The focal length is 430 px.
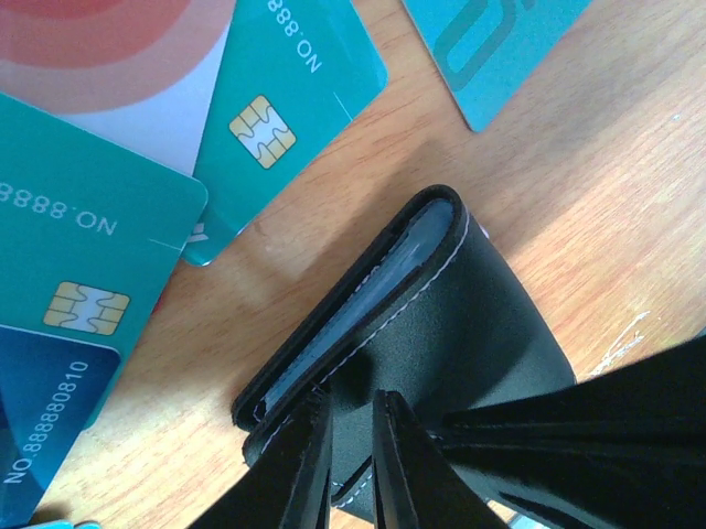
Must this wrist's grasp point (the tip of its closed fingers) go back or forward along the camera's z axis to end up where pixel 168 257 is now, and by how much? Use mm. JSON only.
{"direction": "back", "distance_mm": 19}

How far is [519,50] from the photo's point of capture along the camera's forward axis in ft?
0.334

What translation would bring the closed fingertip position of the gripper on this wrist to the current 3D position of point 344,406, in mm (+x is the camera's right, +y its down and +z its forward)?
(-2, 0, 4)

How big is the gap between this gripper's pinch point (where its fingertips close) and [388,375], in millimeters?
12

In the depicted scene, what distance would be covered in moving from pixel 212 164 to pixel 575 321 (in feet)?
0.541

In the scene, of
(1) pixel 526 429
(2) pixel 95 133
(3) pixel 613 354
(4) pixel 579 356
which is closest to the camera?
(2) pixel 95 133

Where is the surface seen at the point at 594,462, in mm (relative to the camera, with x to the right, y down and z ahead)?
(44, 36, 77)

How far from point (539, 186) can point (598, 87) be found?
0.032 metres

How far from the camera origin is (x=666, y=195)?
178 millimetres

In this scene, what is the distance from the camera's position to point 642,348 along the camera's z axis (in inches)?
9.59

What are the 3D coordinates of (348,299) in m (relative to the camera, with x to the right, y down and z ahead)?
(0.000, 0.009, 0.101)

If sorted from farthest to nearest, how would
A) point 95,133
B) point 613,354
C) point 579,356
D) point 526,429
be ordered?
point 613,354 > point 579,356 > point 526,429 > point 95,133

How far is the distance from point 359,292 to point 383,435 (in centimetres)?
3.5

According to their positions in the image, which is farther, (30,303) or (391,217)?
(391,217)

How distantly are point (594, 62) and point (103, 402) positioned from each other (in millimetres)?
146

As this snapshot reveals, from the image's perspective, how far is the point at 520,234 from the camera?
0.438ft

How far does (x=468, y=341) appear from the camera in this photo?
0.108 metres

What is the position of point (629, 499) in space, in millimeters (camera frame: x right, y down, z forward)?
(45, 39, 70)

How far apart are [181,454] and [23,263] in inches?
2.24

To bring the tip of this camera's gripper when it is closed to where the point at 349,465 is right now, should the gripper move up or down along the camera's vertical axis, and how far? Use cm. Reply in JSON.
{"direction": "down", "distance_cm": 1.9}

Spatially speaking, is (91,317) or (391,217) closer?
(91,317)

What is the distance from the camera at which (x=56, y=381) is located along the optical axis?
74mm

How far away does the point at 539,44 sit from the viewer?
10.5 cm

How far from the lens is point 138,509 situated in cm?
9.9

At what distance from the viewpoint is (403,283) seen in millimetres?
92

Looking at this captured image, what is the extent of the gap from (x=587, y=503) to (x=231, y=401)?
2.91 inches

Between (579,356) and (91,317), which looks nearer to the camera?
(91,317)
